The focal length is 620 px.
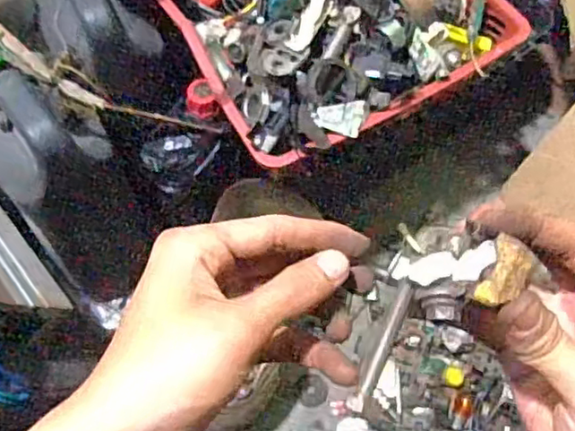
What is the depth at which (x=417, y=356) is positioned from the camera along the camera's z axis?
75.2cm

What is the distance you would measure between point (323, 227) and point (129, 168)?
0.431 m

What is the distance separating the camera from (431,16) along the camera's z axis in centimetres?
61.3

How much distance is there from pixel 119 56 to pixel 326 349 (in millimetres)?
448

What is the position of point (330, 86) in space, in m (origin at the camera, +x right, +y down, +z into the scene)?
(0.041, -0.124, 0.593)

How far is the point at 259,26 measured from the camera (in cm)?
60.6

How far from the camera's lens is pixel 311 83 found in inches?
23.24

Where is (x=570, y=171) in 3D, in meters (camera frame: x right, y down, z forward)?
(0.356, -0.056, 0.777)

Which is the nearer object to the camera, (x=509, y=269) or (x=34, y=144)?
(x=509, y=269)

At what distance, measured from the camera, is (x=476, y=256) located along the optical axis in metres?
0.244

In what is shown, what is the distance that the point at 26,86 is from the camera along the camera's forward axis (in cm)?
54.9

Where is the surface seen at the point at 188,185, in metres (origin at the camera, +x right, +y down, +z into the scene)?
(-0.112, -0.035, 0.711)

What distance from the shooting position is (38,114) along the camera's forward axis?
54.8 centimetres

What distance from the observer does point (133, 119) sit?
0.650 metres

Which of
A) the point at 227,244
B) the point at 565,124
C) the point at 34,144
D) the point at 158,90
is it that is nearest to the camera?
the point at 227,244

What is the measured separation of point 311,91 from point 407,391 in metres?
0.382

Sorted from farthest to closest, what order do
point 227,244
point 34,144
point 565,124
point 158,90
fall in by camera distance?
1. point 565,124
2. point 158,90
3. point 34,144
4. point 227,244

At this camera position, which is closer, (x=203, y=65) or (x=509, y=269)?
(x=509, y=269)

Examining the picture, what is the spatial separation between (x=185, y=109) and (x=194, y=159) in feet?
0.191

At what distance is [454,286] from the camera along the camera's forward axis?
0.244 metres

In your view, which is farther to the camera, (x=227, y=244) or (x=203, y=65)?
(x=203, y=65)

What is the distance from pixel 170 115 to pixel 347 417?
406 mm

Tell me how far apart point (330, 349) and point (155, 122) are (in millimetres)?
450
